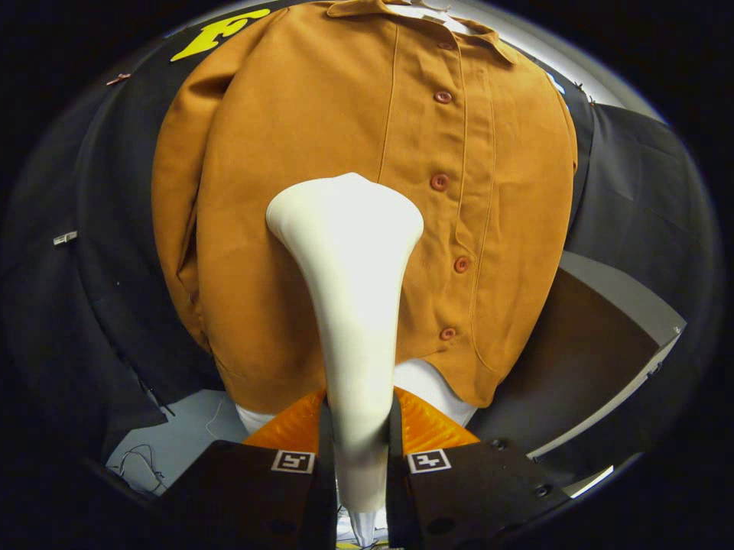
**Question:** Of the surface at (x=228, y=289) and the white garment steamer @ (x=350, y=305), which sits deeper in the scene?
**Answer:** the surface at (x=228, y=289)

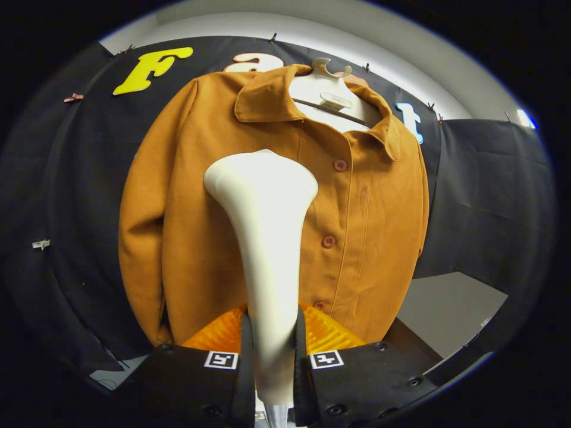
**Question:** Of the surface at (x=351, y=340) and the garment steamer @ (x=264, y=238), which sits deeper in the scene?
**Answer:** the garment steamer @ (x=264, y=238)

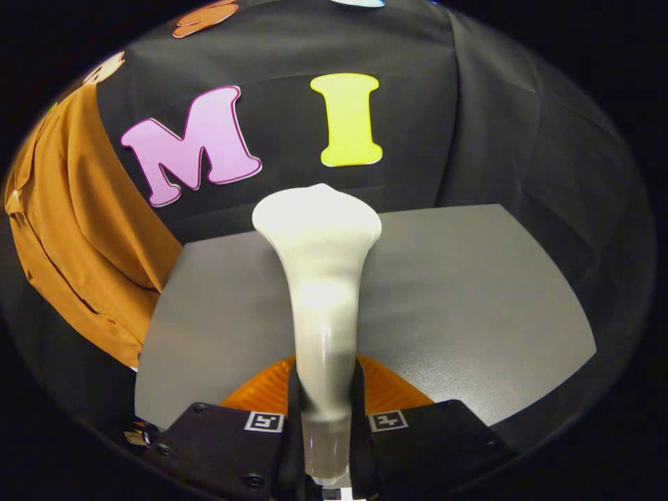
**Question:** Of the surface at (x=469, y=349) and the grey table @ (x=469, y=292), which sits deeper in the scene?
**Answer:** the grey table @ (x=469, y=292)

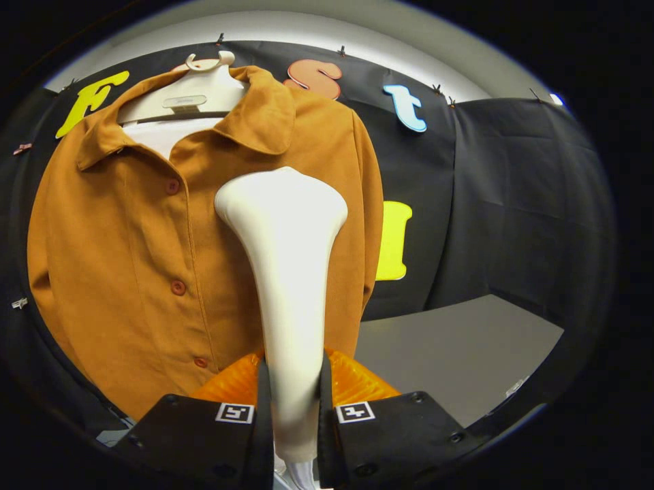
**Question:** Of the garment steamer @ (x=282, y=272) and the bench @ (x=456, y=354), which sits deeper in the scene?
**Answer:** the bench

